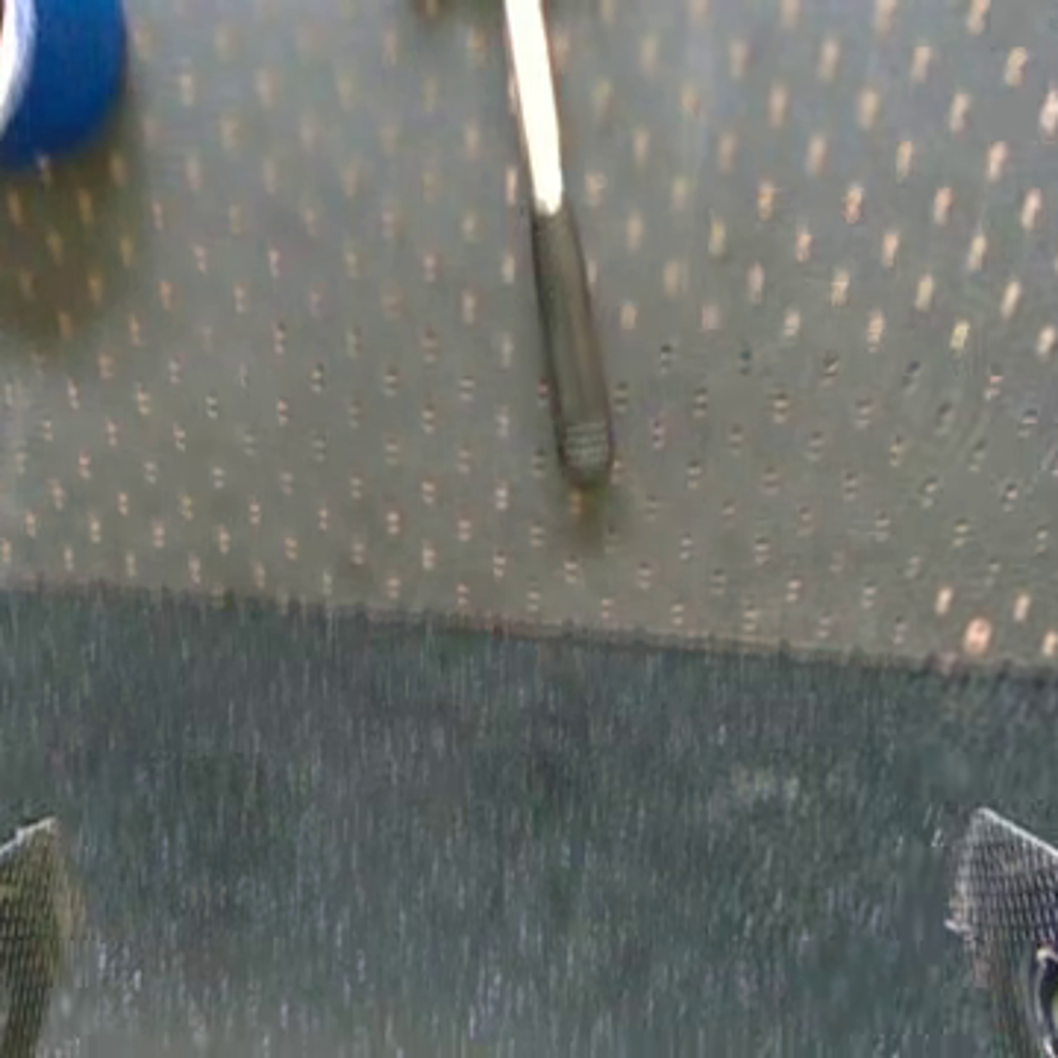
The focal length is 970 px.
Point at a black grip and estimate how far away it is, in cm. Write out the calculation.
Position in the image: (574, 357)
Opposite edges: (555, 217), (591, 482)
Size in pixels = √((591 − 555)² + (482 − 217)²) = 267 px
True size ≈ 8.6 cm
Distance from the camera = focal length × true size / size in pixels = 970 × 8.6 / 267 = 31.2 cm
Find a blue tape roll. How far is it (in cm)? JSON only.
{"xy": [45, 92], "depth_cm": 27.3}
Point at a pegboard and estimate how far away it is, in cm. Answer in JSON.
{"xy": [1027, 274], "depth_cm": 28.0}
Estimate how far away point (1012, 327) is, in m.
0.286
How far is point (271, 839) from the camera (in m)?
0.274
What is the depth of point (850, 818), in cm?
28.0
